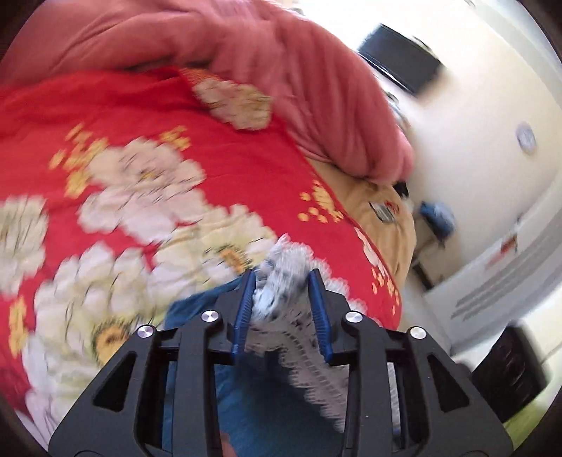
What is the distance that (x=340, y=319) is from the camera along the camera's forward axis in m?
0.078

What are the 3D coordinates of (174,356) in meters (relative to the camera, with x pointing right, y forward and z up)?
(-0.039, 0.062, -0.049)

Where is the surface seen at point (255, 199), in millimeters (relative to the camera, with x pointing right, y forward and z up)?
(-36, 314, 36)

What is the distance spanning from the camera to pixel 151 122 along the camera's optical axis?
27.4cm

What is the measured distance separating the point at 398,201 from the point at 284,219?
714mm

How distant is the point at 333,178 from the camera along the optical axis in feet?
1.830

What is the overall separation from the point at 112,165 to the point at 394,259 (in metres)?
0.571

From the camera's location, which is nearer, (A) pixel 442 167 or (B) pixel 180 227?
(B) pixel 180 227

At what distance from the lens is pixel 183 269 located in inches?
7.44

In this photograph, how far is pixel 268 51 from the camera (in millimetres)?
389

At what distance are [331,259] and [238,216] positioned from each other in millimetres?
155

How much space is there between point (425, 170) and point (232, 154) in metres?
1.875

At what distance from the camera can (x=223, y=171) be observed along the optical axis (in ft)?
1.016

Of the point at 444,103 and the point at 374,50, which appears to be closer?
the point at 444,103

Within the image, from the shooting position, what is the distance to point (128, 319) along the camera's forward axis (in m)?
0.131

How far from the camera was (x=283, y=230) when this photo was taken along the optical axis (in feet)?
1.013

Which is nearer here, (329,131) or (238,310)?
(238,310)
